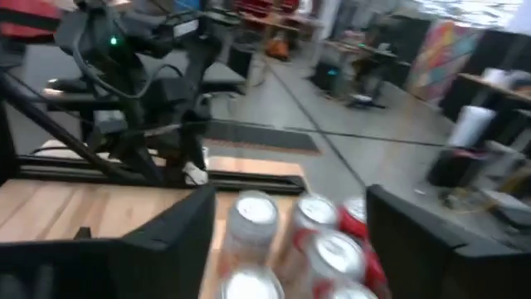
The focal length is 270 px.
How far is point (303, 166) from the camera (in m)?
2.517
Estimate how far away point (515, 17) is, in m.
4.023
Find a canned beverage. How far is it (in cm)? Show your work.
Pixel: (253, 213)
Endpoints: (225, 230), (271, 240)
Span in pixels = sqrt((271 - 225)**2 + (240 - 230)**2) = 47 px
Real span ~ 5.4 cm
Distance from the camera = focal length * real span / span in pixels = 270 * 5.4 / 47 = 31.0 cm
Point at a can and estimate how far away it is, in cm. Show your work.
Pixel: (334, 252)
Endpoints: (309, 261), (364, 274)
Span in pixels = sqrt((364 - 309)**2 + (274 - 261)**2) = 57 px
Real span ~ 5.7 cm
Distance from the camera = focal length * real span / span in pixels = 270 * 5.7 / 57 = 27.0 cm
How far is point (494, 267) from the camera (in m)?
0.053
